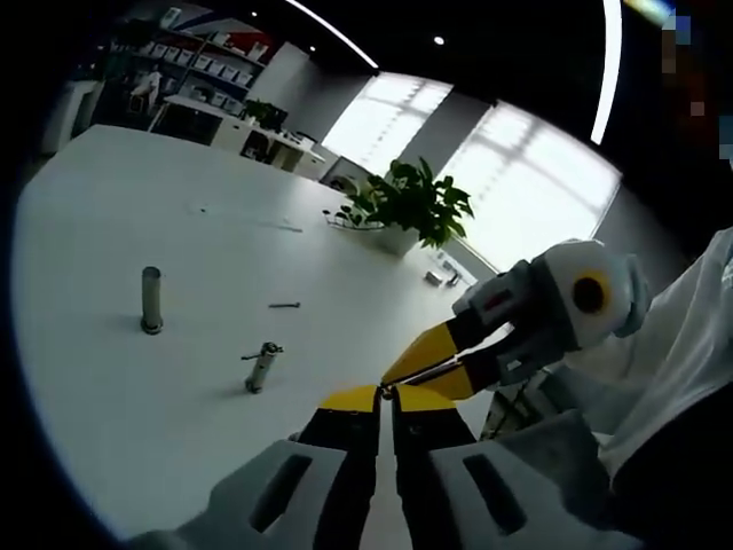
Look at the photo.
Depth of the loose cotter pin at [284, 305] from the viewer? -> Maybe 32 centimetres.
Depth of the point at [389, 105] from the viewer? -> Maybe 312 centimetres.
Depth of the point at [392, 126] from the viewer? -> Maybe 308 centimetres.
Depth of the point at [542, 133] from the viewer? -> Maybe 192 centimetres.
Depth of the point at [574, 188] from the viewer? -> Maybe 179 centimetres.
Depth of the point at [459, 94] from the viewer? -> Maybe 238 centimetres.
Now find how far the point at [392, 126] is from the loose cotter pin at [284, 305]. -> About 362 centimetres.
